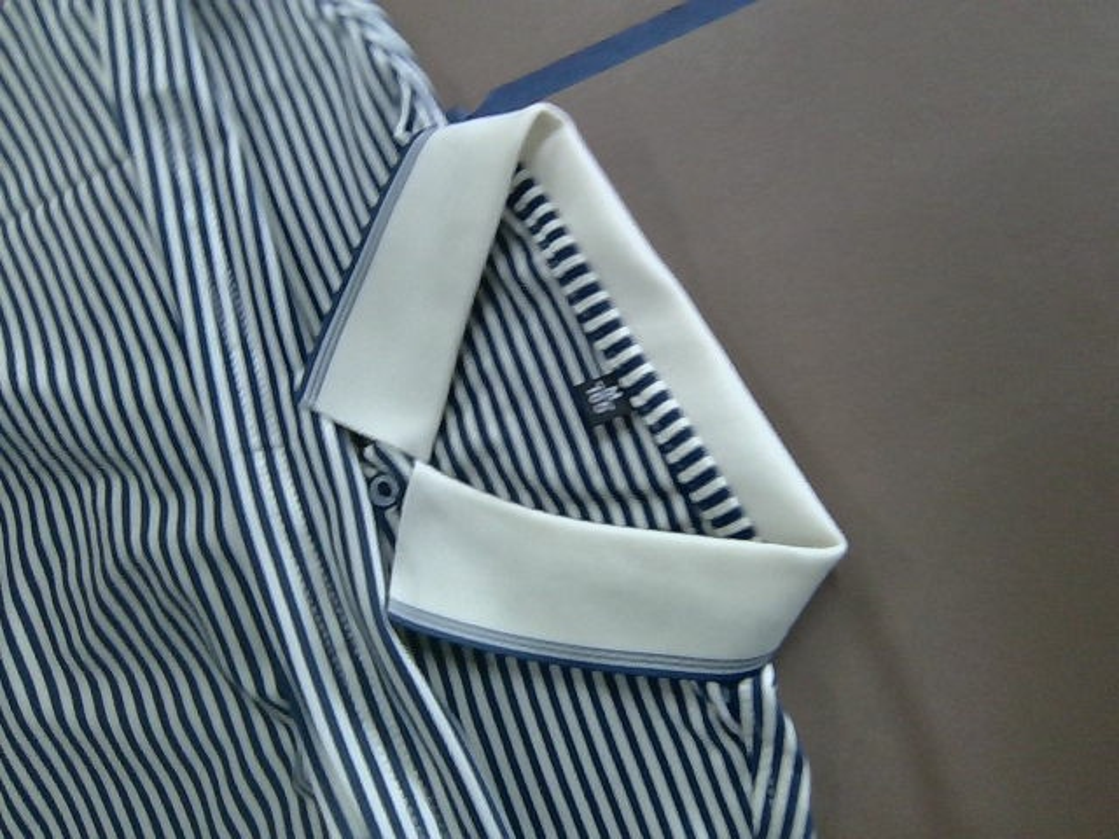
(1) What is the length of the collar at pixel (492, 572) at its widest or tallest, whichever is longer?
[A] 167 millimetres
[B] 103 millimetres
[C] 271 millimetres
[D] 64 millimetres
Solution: A
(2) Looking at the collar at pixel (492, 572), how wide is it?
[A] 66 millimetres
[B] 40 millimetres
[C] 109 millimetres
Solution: C
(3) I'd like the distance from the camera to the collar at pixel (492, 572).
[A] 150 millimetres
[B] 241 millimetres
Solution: B
